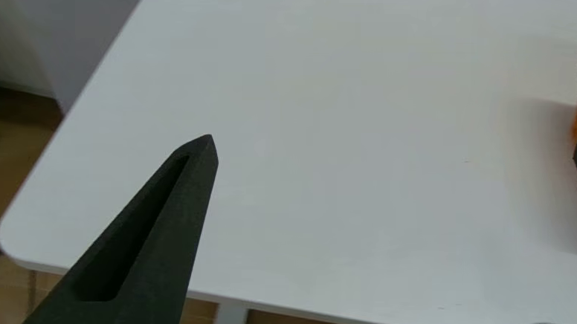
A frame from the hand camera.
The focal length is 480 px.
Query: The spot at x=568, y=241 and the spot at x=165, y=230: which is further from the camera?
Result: spot at x=568, y=241
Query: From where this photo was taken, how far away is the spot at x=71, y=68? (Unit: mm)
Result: 1072
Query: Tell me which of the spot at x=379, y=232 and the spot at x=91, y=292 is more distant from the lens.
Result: spot at x=379, y=232
